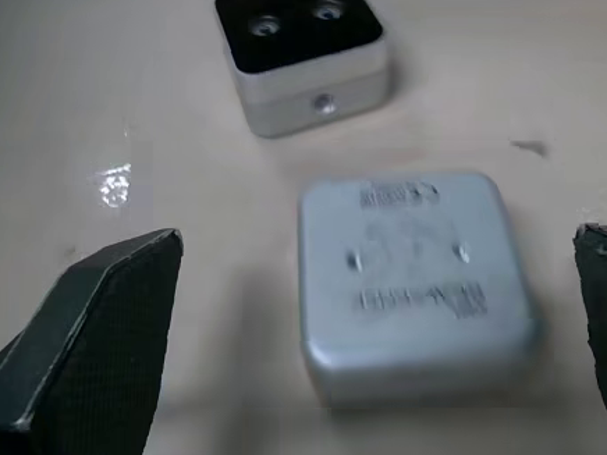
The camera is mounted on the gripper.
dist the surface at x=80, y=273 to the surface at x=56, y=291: 0.4cm
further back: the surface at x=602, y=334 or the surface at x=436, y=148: the surface at x=436, y=148
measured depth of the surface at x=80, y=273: 7.5cm
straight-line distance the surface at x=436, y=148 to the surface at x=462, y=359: 6.5cm
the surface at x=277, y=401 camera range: 10.6cm
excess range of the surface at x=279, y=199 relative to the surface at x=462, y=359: 4.5cm
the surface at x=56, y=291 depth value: 7.2cm
